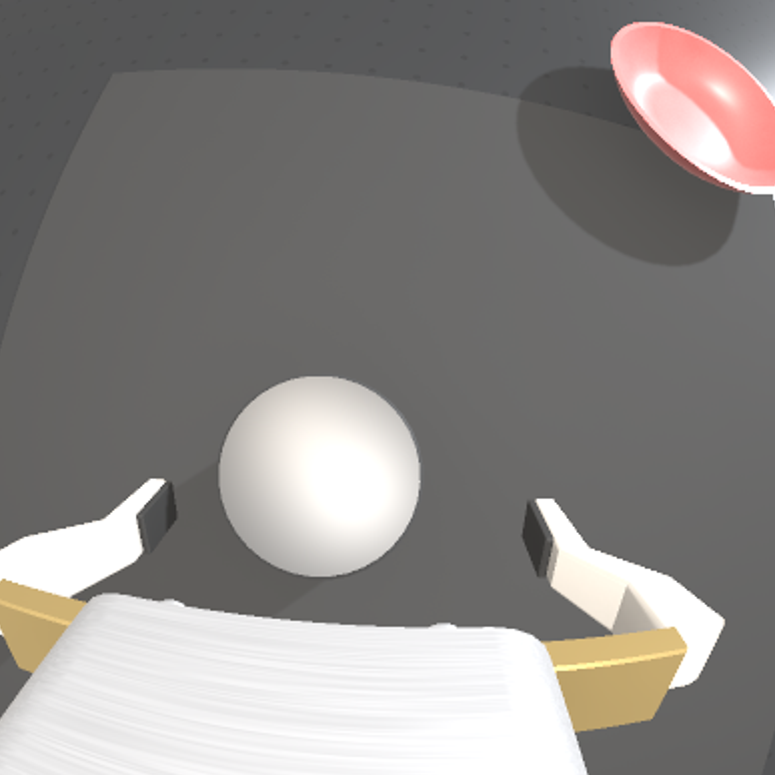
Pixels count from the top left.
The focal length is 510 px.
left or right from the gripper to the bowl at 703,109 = right
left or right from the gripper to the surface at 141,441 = left
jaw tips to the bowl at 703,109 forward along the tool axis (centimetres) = 11.2
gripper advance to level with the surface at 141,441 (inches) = 1.2
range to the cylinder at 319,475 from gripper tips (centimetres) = 1.4
